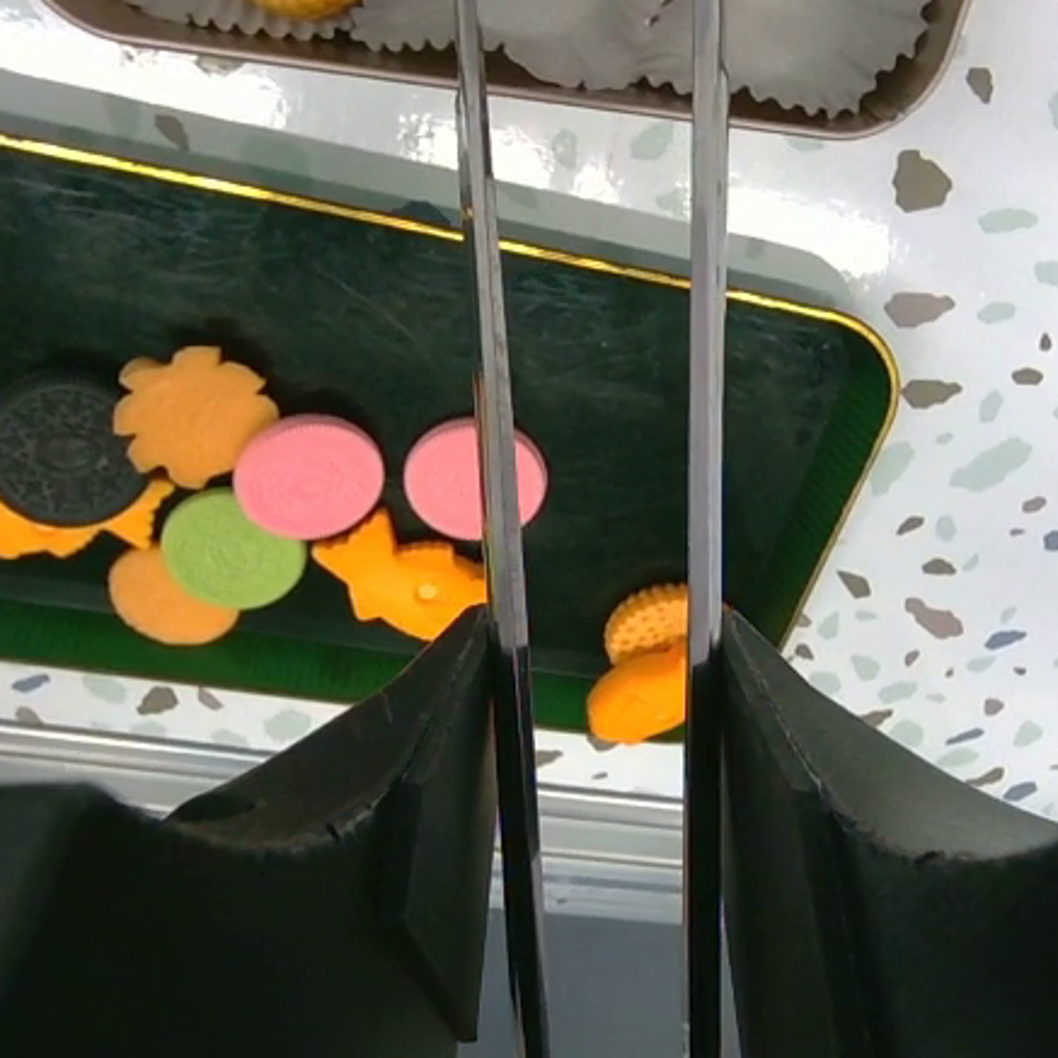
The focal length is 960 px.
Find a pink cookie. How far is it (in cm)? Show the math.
Location: (308, 475)
Edges: (233, 476), (383, 476)
Apparent size = 383 - 233 = 150 px
Actual size ≈ 4.4 cm
Depth = focal length * actual size / apparent size = 960 * 4.4 / 150 = 28.2 cm
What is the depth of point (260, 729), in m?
0.382
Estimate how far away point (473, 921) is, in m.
0.112
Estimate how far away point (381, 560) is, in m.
0.314
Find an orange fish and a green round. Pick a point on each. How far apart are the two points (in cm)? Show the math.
Orange fish: at (415, 587), depth ≈ 31.7 cm
Green round: at (226, 560), depth ≈ 30.8 cm
Gap in the image plane ≈ 6.0 cm
Depth gap = 31.7 - 30.8 = 0.9 cm
Total distance = sqrt(gap in the image plane^2 + depth gap^2) = sqrt(6.0^2 + 0.9^2) = 6.1 cm
